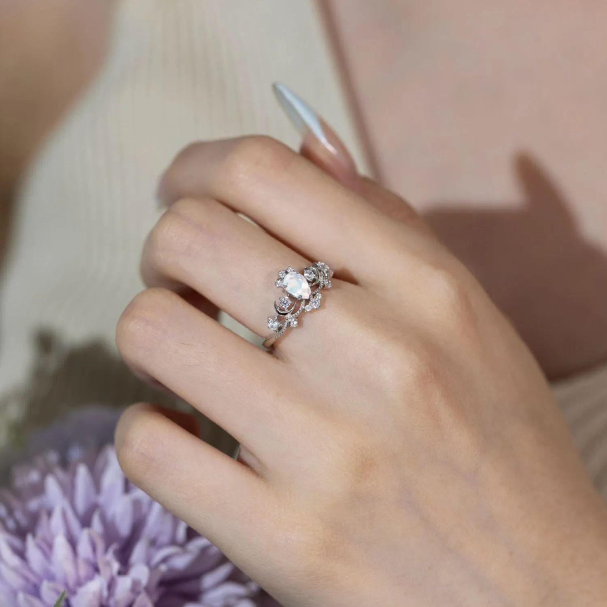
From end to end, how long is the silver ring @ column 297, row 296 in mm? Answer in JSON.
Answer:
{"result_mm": 19}
